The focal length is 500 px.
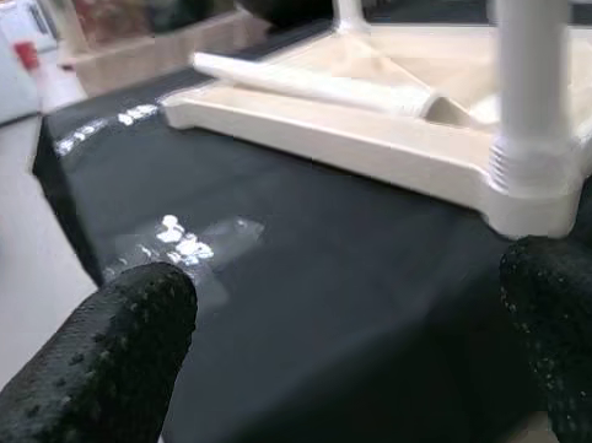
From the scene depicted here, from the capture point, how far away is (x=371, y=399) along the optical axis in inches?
9.87

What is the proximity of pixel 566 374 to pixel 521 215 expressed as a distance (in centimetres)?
25.6

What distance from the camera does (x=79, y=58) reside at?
1330 millimetres

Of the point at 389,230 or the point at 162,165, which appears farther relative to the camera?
the point at 162,165

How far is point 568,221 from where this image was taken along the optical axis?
30.5 cm

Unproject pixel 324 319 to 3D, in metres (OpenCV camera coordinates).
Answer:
(0.017, 0.056, 0.286)

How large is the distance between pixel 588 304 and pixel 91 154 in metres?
0.635

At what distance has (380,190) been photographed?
409 millimetres

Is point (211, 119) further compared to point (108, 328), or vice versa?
point (211, 119)

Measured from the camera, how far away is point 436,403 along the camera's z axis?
26.7 cm

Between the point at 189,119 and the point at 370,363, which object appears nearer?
the point at 370,363

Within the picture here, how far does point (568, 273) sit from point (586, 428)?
0.024 meters

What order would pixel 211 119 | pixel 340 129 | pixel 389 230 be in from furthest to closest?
1. pixel 211 119
2. pixel 340 129
3. pixel 389 230

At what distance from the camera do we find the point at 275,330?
0.285m

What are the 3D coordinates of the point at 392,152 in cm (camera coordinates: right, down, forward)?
(7.7, -5.5, 39.9)

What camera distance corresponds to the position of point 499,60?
290mm

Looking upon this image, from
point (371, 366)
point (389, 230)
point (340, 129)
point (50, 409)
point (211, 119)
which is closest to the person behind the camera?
point (50, 409)

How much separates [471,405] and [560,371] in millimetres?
221

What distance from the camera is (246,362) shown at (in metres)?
0.269

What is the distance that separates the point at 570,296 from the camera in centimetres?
7.6

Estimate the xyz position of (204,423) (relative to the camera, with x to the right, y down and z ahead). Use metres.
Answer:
(-0.044, 0.097, 0.239)

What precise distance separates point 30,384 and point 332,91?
1.572 feet

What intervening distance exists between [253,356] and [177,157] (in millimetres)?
339
